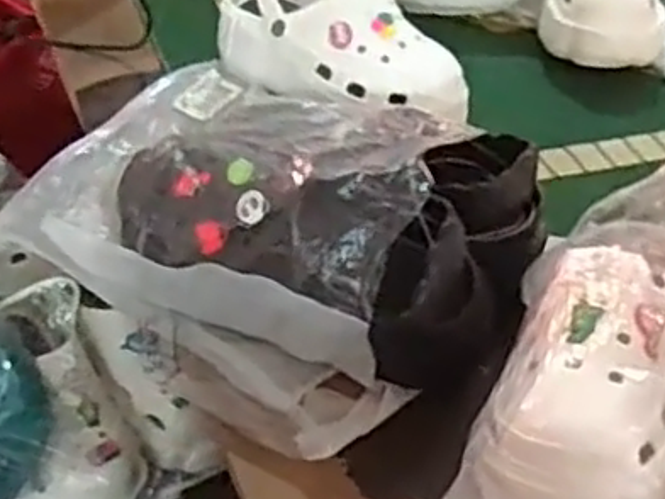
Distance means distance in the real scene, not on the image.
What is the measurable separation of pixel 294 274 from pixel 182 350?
0.111m

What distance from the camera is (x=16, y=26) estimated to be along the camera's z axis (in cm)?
121.5

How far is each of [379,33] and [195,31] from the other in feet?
1.047

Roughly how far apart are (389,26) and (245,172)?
26.9cm

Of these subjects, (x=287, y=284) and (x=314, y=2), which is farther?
(x=314, y=2)

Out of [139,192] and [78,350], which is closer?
[139,192]

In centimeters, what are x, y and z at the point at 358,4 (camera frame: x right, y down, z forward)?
(2.2, -21.6, 89.2)

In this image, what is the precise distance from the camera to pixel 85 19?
103.8 cm

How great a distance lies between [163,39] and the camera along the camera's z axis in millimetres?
1122

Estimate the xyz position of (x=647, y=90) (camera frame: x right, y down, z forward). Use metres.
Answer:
(0.318, -0.161, 1.055)

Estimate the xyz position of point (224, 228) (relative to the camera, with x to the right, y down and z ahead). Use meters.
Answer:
(-0.074, -0.014, 0.680)

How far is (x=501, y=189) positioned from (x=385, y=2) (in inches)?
9.73

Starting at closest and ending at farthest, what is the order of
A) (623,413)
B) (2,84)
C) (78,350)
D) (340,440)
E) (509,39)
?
(623,413), (340,440), (78,350), (509,39), (2,84)

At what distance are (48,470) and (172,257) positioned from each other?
0.850 ft

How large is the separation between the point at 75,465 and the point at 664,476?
0.487 m

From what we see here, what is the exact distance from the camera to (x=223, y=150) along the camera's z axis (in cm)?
69.6

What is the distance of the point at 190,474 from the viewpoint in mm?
889

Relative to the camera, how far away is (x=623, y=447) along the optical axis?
1.748 ft

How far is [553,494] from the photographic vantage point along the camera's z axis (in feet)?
1.747

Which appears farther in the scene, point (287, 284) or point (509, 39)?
point (509, 39)

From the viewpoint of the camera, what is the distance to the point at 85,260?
707 mm

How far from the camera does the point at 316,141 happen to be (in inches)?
28.77

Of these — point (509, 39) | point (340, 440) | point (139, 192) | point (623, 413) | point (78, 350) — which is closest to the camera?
point (623, 413)
